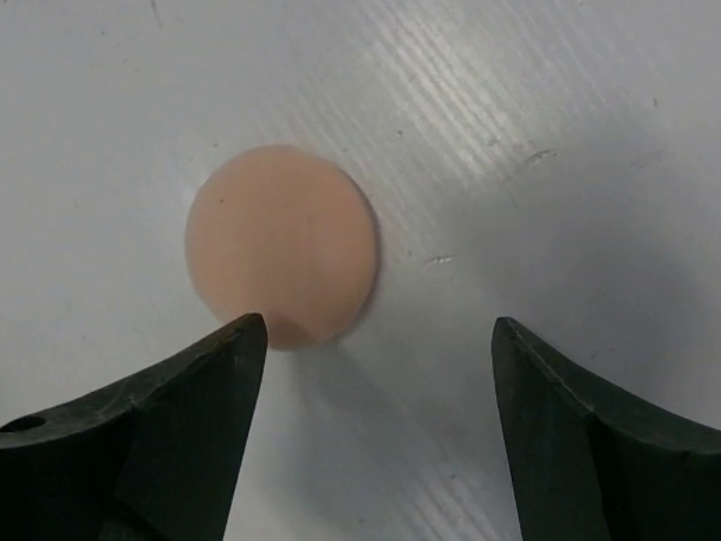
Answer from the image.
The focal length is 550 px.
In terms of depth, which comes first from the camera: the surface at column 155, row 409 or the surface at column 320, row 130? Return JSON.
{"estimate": "surface at column 155, row 409"}
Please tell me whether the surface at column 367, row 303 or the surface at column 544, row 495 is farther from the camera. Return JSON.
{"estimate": "surface at column 367, row 303"}
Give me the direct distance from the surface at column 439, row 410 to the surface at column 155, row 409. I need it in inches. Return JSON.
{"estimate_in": 3.8}
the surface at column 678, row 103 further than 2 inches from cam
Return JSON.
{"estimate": true}
